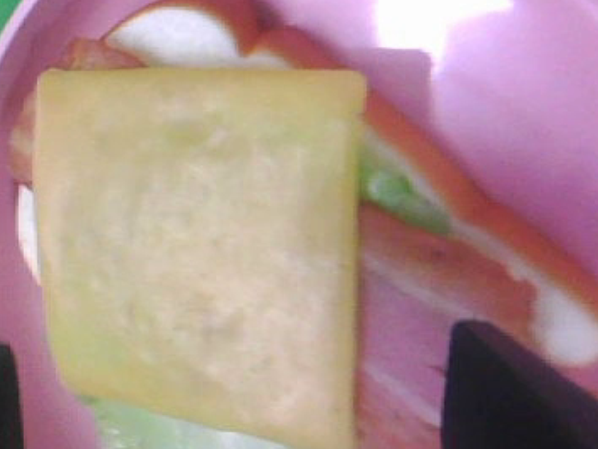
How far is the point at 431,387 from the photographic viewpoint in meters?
0.19

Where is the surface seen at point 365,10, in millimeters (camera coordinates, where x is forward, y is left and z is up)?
(202, -16, 51)

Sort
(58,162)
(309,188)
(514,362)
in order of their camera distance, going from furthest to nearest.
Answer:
(58,162)
(309,188)
(514,362)

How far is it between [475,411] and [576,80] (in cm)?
10.4

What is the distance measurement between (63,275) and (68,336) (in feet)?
0.05

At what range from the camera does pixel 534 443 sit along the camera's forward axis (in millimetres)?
94

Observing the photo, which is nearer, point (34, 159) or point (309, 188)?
point (309, 188)

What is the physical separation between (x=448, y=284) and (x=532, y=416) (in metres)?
0.09

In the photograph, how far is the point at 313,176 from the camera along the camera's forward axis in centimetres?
18.0

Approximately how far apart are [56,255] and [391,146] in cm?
8.7

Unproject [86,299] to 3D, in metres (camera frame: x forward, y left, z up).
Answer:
(0.207, 0.053, -0.019)

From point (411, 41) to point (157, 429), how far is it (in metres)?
0.12

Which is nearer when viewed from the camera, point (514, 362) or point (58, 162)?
point (514, 362)

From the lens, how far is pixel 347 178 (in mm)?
178

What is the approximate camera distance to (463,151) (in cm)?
20.3

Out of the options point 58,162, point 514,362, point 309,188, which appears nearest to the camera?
point 514,362

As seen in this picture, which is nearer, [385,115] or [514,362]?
[514,362]

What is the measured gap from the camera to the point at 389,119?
0.19 m

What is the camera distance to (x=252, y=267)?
0.19 metres

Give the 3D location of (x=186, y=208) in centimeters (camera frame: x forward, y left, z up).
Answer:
(19.1, 2.6, 0.4)

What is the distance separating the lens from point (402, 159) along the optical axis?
0.614 feet

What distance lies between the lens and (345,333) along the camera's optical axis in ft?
0.62

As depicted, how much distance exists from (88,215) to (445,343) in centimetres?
8.7
